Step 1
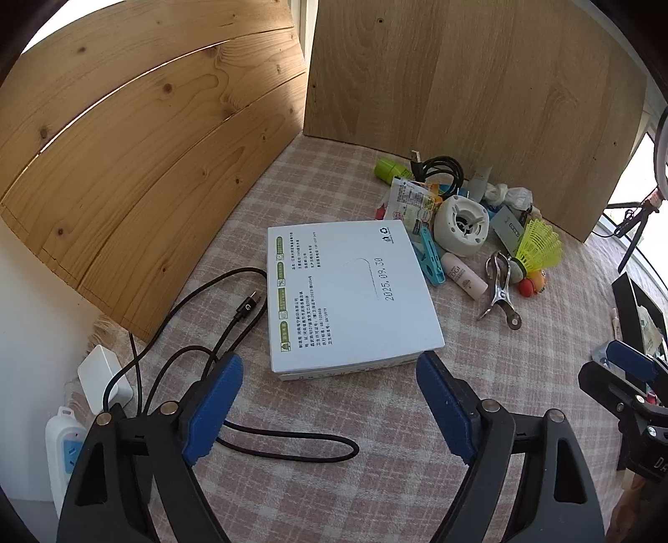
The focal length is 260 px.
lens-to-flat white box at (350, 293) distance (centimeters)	15.4
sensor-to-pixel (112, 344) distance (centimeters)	15.4
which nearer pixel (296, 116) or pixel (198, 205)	pixel (198, 205)
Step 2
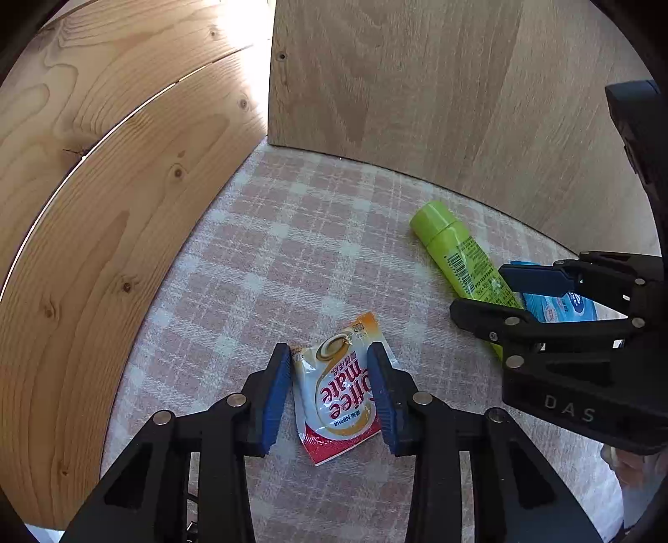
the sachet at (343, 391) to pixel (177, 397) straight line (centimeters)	8.6
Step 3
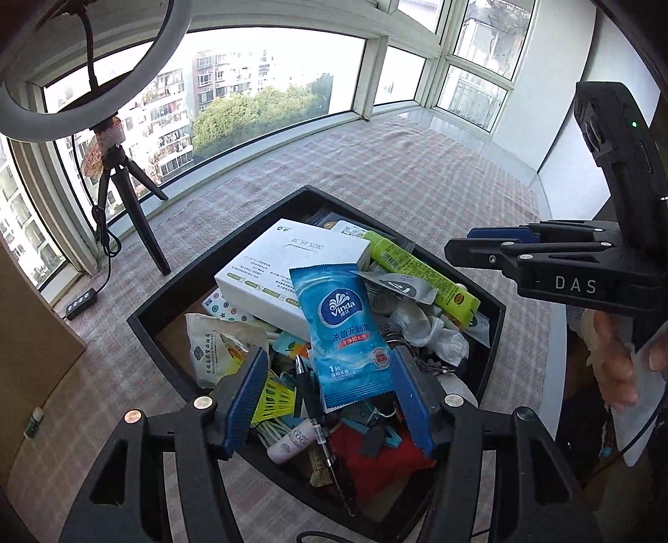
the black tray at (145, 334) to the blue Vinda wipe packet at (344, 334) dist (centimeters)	19.7
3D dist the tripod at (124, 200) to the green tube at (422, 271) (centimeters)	36.2
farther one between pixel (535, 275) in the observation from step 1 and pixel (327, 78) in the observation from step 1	pixel (327, 78) in the observation from step 1
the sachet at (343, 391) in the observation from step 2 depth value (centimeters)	11.2
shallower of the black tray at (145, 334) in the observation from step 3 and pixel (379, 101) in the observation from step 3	black tray at (145, 334) in the observation from step 3
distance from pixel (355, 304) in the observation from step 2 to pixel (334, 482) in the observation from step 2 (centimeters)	9.4
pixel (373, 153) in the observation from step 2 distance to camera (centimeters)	18.1
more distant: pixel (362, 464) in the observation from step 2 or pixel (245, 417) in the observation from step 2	pixel (362, 464) in the observation from step 2
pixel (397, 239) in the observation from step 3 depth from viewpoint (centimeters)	32.5
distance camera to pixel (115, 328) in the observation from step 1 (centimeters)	16.1
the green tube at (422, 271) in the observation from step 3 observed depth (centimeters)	26.8
